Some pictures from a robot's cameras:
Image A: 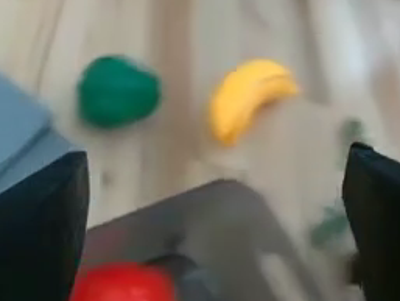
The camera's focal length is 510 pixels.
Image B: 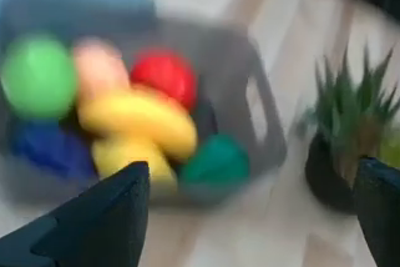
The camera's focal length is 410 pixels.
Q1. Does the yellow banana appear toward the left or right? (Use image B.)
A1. left

